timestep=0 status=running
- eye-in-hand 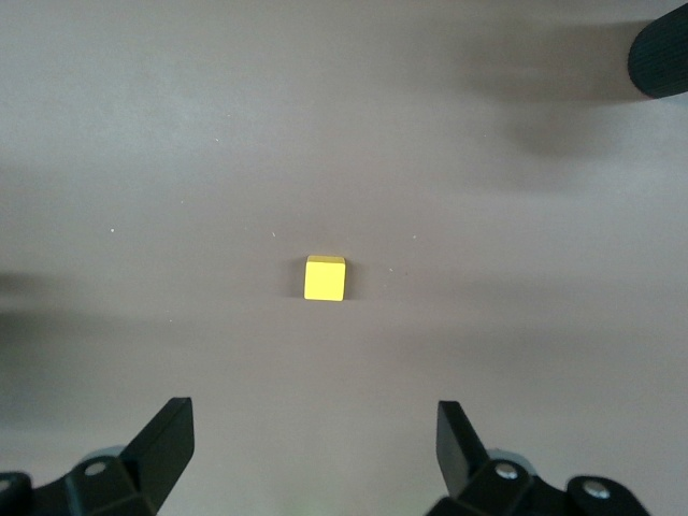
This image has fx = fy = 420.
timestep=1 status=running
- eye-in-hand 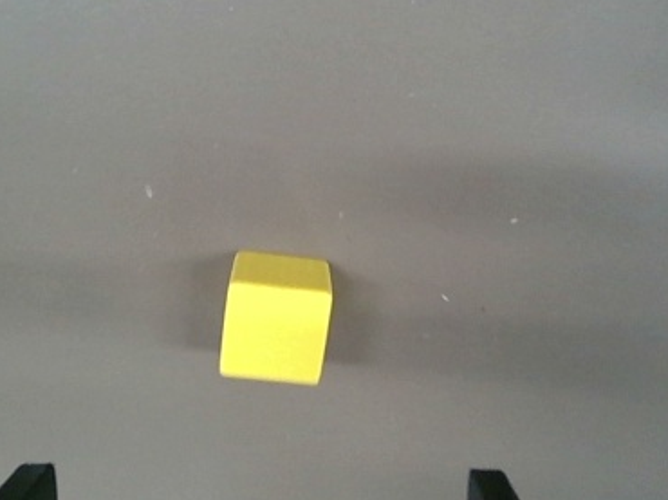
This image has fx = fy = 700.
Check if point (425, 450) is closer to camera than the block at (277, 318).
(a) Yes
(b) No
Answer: b
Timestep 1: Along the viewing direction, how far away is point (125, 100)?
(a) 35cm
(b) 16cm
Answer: a
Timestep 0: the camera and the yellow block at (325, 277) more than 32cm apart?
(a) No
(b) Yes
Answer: b
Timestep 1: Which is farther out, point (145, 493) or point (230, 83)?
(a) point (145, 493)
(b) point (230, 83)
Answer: a
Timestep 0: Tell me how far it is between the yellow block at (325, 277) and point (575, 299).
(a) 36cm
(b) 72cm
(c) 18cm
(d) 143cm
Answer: a
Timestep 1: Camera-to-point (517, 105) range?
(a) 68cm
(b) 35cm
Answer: b
